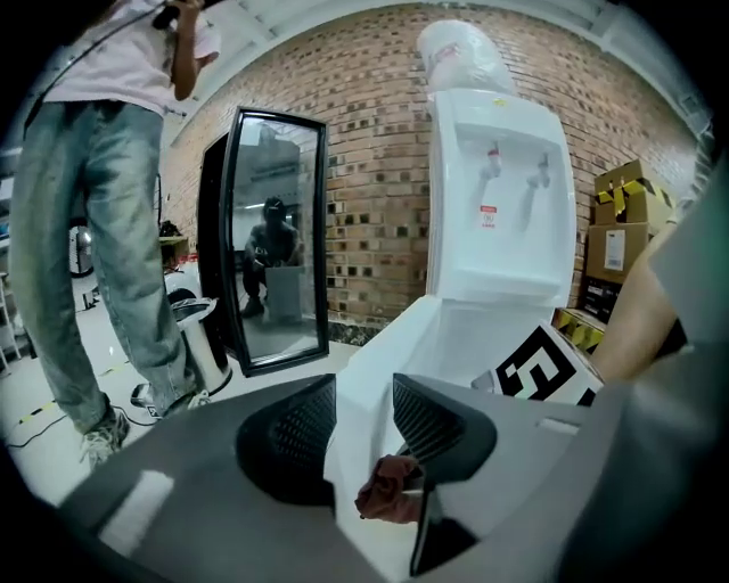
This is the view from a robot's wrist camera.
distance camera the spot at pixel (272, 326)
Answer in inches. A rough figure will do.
Estimated at 25 inches.

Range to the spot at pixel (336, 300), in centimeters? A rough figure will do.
Close to 86 centimeters.

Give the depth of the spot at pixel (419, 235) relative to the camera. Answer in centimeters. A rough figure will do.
Somewhere near 67 centimeters.

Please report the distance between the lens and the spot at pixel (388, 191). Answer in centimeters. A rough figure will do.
Maybe 67 centimeters.

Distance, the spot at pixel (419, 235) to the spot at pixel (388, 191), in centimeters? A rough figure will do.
Looks like 23 centimeters.

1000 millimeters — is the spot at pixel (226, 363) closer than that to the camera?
Yes

